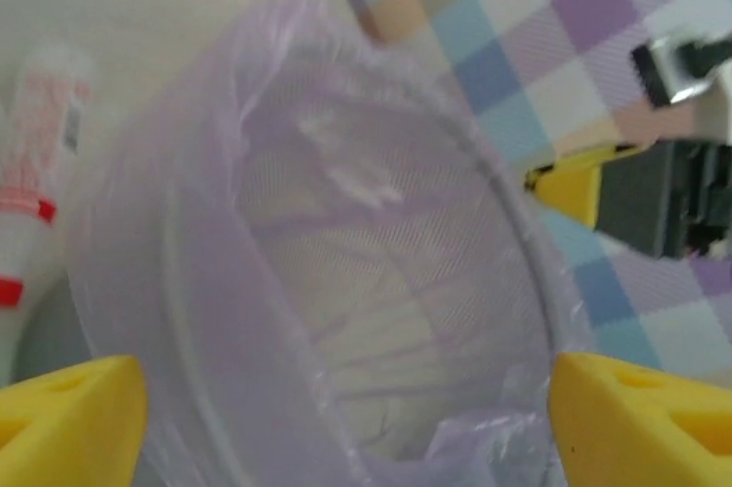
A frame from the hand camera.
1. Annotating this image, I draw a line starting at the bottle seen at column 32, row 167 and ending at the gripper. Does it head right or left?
Right
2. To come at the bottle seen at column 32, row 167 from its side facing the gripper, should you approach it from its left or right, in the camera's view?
Right
